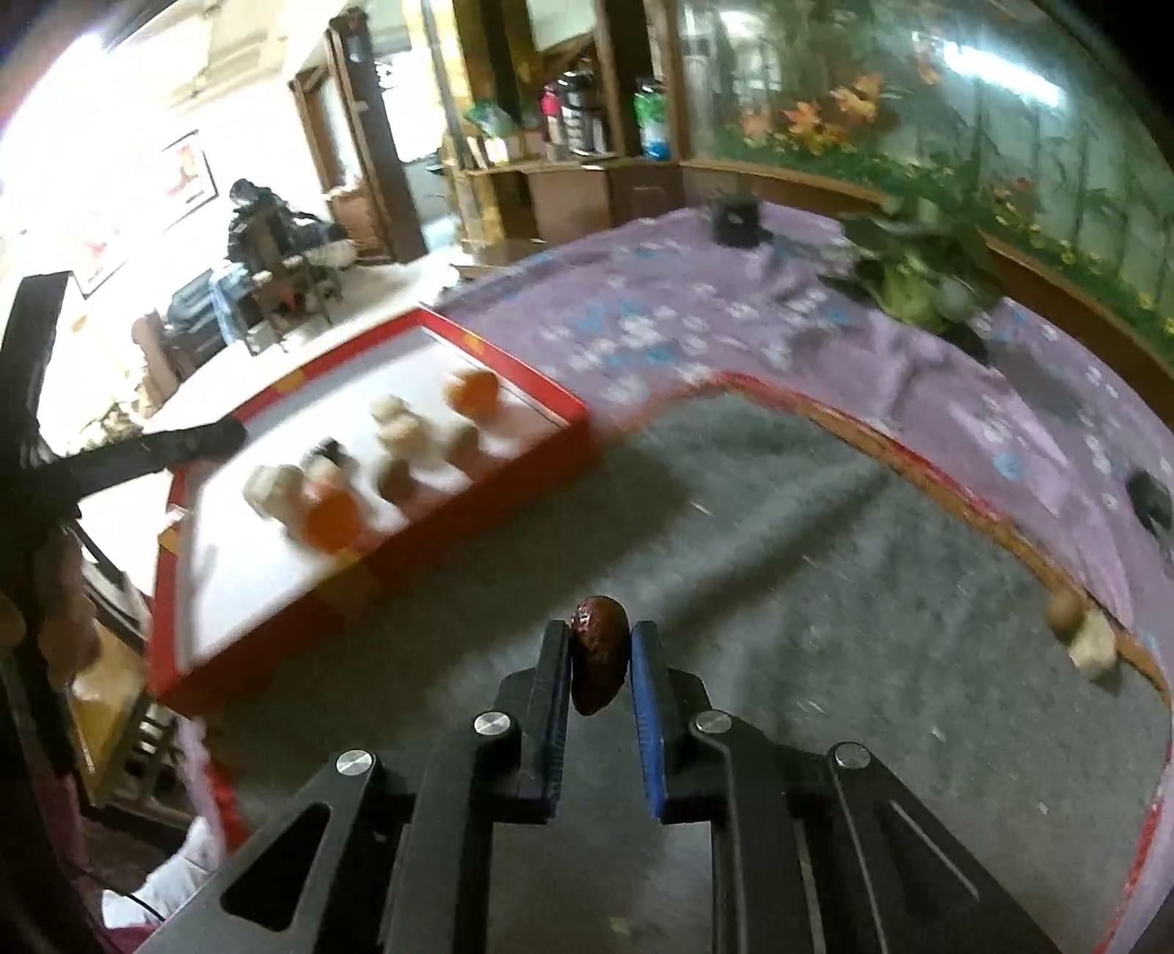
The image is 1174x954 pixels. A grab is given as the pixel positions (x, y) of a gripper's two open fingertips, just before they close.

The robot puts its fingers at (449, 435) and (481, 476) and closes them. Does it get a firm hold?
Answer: Yes

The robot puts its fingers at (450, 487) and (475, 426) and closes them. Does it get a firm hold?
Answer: Yes

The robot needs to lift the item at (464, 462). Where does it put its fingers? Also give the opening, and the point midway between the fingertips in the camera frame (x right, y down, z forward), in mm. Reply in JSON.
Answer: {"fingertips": [[426, 457], [506, 451]], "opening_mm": 46, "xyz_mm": [-67, -36, 232]}

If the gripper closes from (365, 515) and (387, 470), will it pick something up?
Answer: No

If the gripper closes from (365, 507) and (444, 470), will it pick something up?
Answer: No

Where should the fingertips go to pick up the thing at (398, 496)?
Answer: [[397, 520], [416, 462]]

